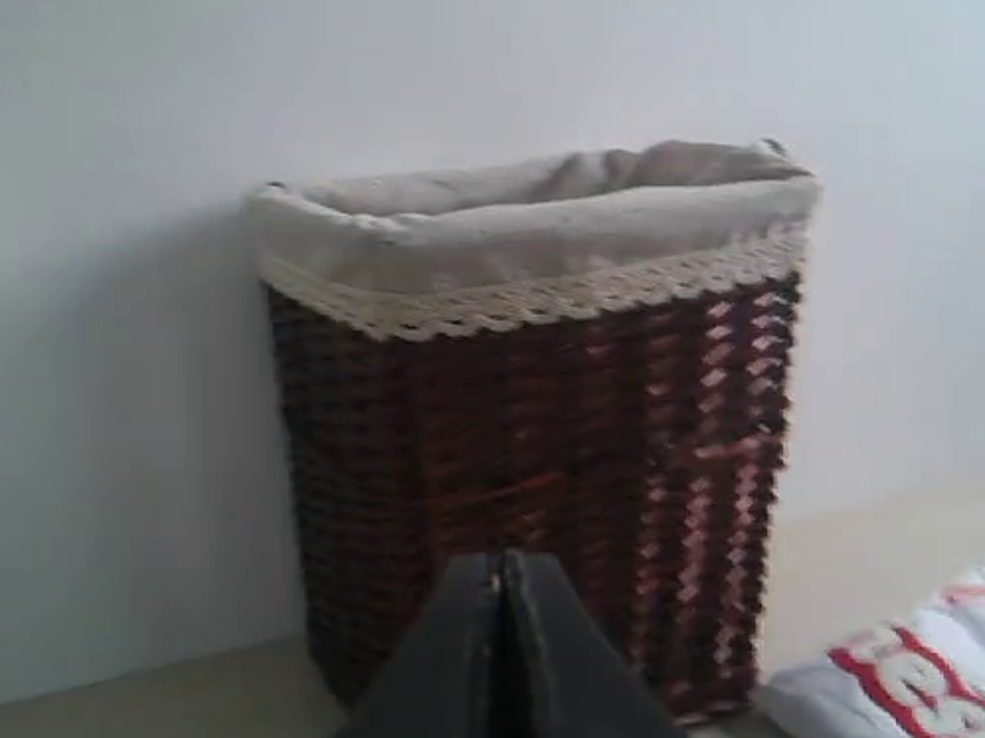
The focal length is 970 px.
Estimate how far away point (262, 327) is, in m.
0.711
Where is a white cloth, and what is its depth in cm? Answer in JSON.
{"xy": [976, 711], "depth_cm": 61.7}
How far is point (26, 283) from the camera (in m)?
0.641
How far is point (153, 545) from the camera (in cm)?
73.0
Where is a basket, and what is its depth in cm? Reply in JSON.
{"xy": [531, 355], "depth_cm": 53.0}
